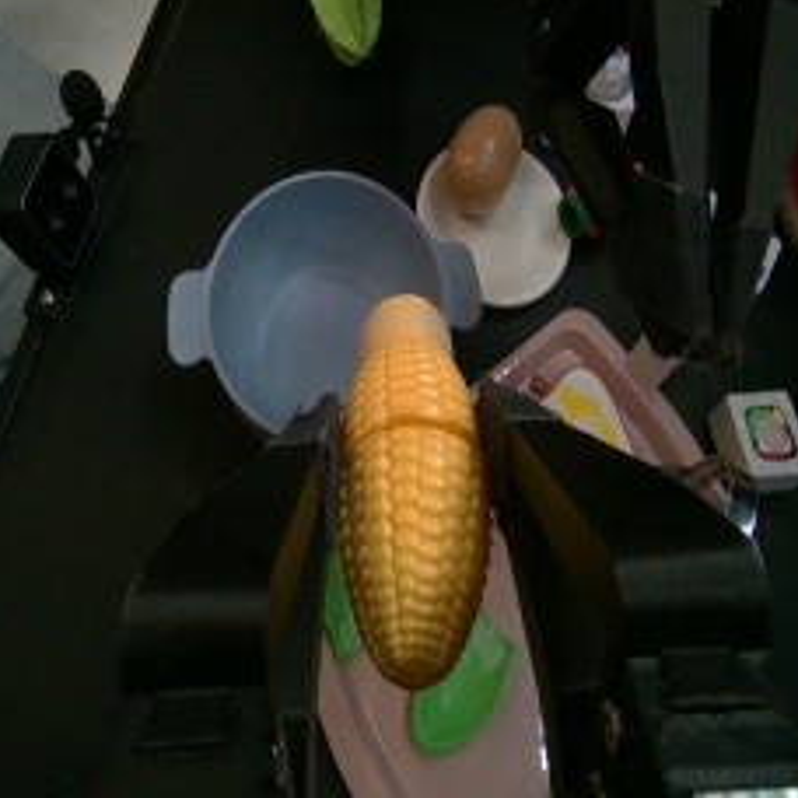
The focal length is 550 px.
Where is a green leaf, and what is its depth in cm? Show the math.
Location: (348, 1)
Opposite edges: (309, 1), (379, 1)
Apparent span = 379 - 309 = 70 px
True span: about 5.0 cm
Depth = focal length * true span / apparent span = 550 * 5.0 / 70 = 39.3 cm
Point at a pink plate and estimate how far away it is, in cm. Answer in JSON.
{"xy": [621, 365], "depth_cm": 30.8}
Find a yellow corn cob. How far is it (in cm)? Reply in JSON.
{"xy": [407, 463], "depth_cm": 11.7}
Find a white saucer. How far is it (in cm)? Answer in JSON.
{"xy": [523, 246], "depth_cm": 34.5}
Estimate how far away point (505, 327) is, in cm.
32.9
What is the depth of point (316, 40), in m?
0.412
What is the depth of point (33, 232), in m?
0.310
